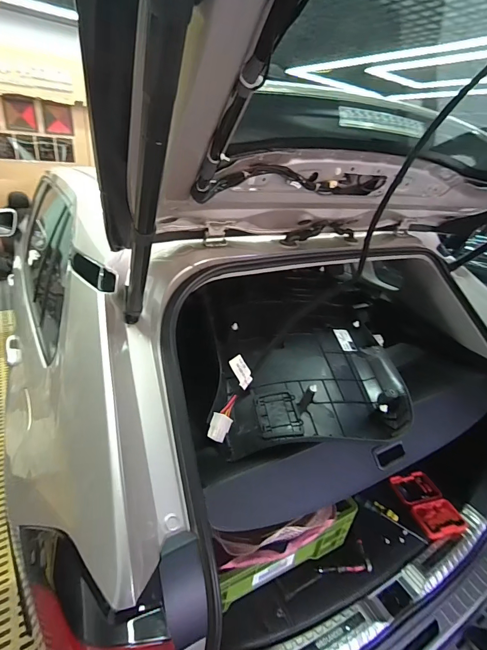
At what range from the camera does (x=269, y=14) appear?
0.304 meters

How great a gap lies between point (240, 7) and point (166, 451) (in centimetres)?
65.1

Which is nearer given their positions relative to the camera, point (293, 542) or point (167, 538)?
point (167, 538)

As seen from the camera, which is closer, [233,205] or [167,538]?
[167,538]

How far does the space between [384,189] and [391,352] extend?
32.72 inches

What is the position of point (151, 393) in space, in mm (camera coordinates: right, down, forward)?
(-189, 140, 717)

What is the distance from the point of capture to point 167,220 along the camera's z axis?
0.740 m

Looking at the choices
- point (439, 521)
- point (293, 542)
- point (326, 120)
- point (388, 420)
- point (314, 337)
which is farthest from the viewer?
point (439, 521)

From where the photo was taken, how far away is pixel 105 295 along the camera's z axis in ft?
2.457

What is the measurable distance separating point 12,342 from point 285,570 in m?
1.216

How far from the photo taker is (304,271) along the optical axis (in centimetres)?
133.1

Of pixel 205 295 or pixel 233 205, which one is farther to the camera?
pixel 205 295

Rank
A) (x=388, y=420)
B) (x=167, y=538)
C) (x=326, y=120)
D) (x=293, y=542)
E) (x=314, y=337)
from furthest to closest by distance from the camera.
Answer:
1. (x=314, y=337)
2. (x=388, y=420)
3. (x=293, y=542)
4. (x=326, y=120)
5. (x=167, y=538)

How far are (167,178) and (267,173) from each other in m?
0.274

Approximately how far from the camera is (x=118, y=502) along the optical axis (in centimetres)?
53.2

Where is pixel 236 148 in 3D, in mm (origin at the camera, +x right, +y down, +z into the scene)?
(-13, -339, 672)

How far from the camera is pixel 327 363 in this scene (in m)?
1.019

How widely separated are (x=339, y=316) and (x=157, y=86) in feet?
3.274

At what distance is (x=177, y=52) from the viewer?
301mm

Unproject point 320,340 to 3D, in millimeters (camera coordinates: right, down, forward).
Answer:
(238, 49, 1082)

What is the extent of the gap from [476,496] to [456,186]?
110.5 centimetres

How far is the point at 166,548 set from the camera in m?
0.593

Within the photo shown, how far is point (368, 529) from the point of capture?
1.164 meters
